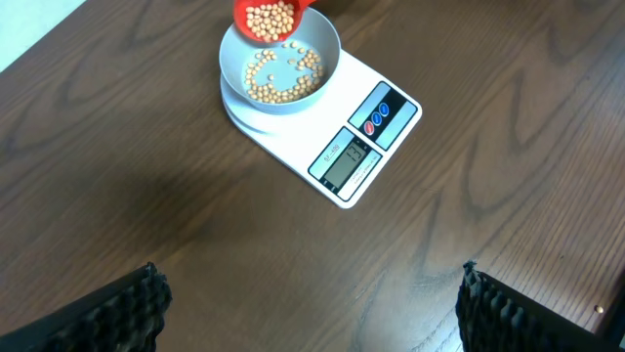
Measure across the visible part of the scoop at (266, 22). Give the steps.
Actual span ≈ 6.3 cm
Edges: (234, 22), (300, 22)
Span in the image = 300 - 234 = 66 px
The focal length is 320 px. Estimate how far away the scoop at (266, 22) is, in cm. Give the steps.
Distance = focal length × actual span / span in the image = 320 × 6.3 / 66 = 30.5 cm
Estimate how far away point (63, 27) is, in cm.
42.6
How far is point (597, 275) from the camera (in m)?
0.321
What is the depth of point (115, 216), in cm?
35.0
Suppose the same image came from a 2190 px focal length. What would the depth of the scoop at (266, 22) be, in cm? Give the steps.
Distance = focal length × actual span / span in the image = 2190 × 6.3 / 66 = 209.0 cm
